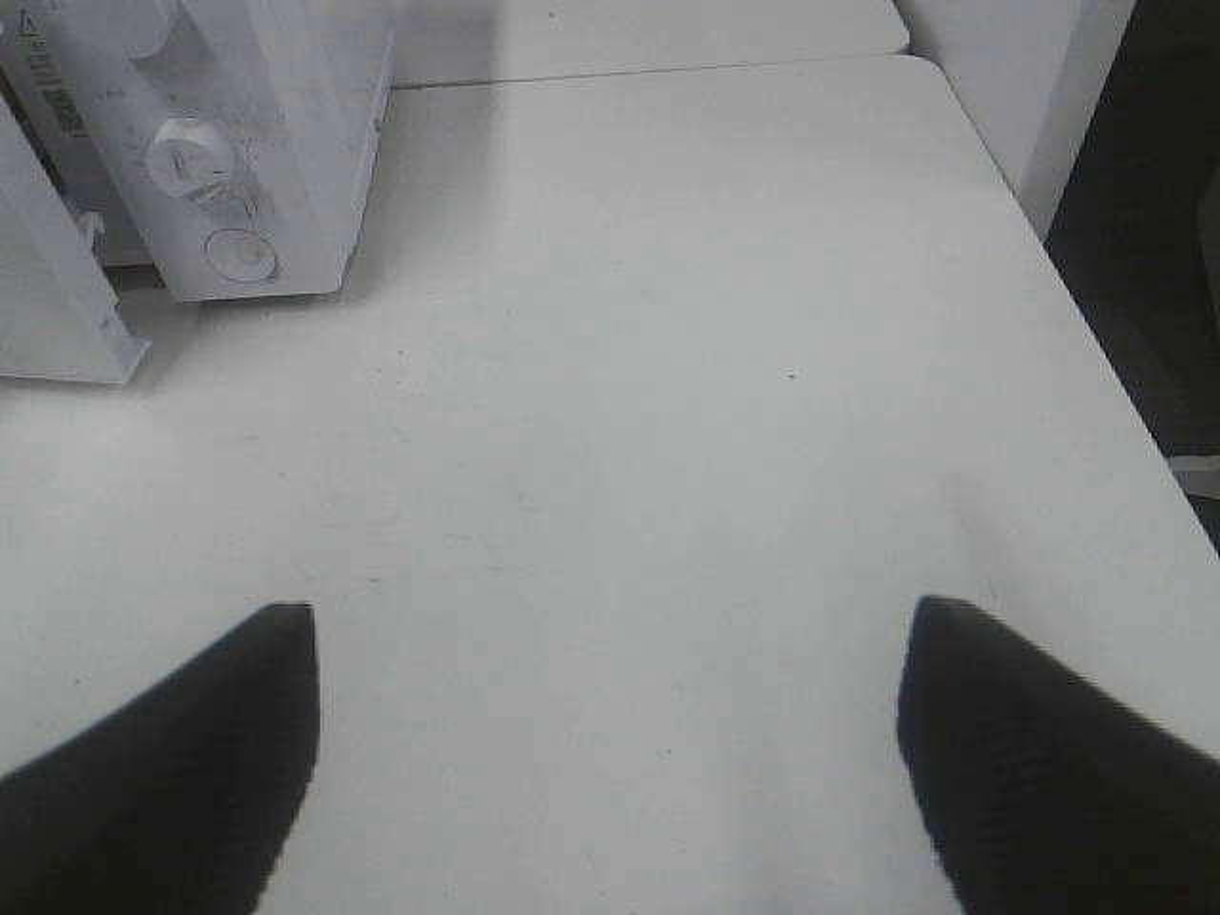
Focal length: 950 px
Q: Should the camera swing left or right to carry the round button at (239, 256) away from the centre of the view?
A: right
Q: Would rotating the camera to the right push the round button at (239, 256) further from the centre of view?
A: yes
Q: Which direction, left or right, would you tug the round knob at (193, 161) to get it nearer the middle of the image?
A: right
